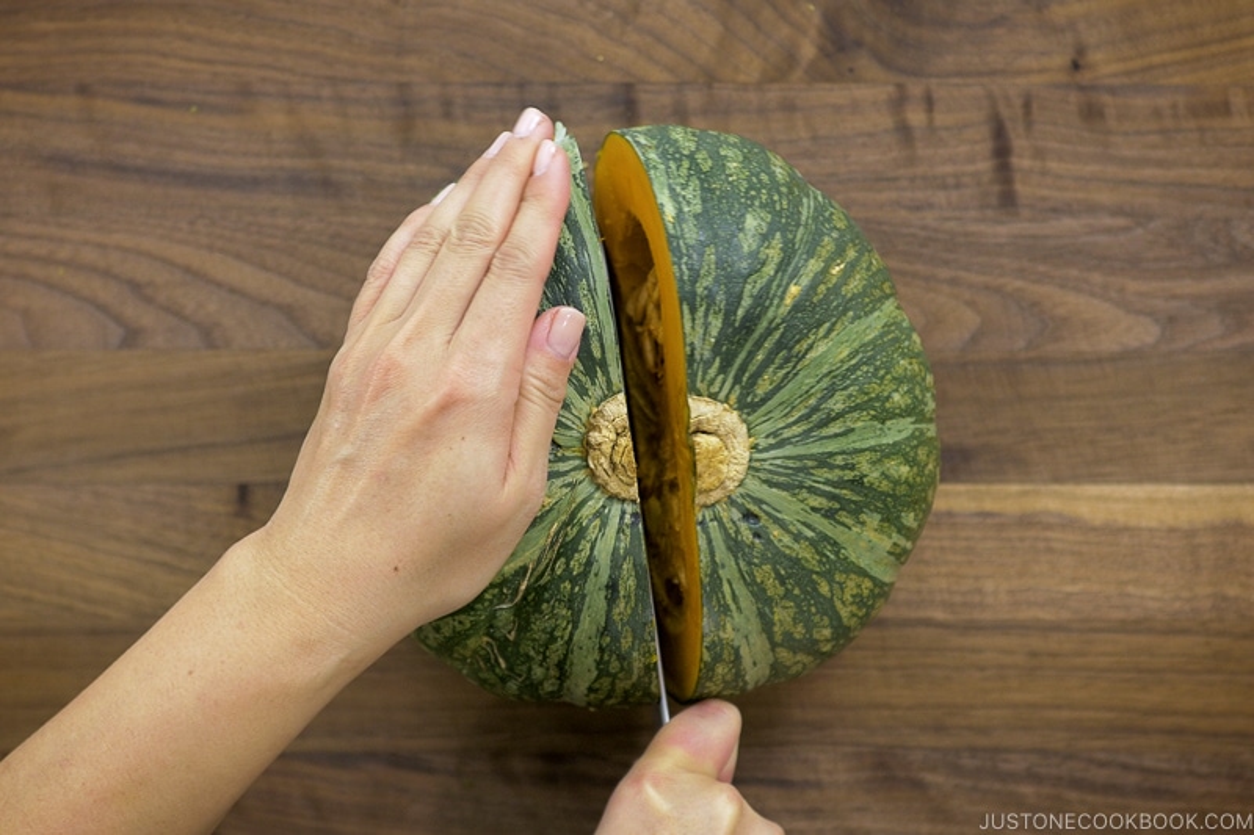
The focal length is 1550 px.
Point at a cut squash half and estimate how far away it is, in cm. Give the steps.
Location: (654, 401)
Edges: (621, 138), (687, 697)
Apparent size = √((687 − 621)² + (697 − 138)²) = 563 px
Real size ≈ 18.9 cm
Depth = focal length × real size / apparent size = 1550 × 18.9 / 563 = 52.0 cm
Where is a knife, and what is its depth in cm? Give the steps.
Location: (660, 671)
Edges: (651, 578), (665, 726)
Apparent size = √((665 − 651)² + (726 − 578)²) = 149 px
Real size ≈ 5.0 cm
Depth = focal length × real size / apparent size = 1550 × 5.0 / 149 = 52.0 cm
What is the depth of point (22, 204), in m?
0.605
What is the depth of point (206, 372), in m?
0.602
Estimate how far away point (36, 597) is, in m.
0.596
